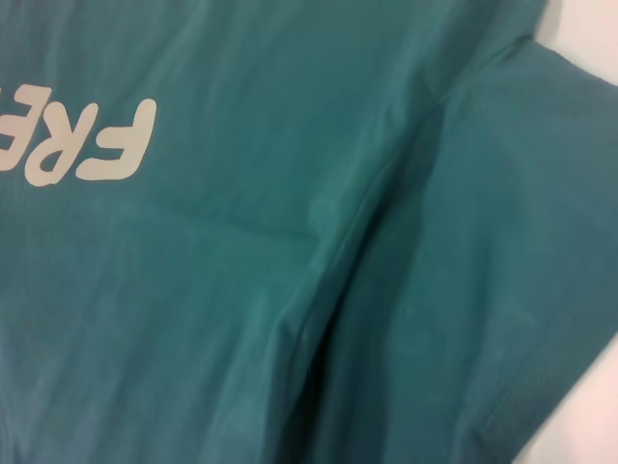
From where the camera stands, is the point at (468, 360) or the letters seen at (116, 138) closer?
The point at (468, 360).
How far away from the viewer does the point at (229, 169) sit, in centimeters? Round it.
About 28 cm.
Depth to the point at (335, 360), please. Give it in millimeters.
About 225 mm.
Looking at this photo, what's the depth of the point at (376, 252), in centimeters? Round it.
About 24 cm.
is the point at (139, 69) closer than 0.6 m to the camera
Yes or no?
Yes.
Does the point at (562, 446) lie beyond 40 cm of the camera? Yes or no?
No.
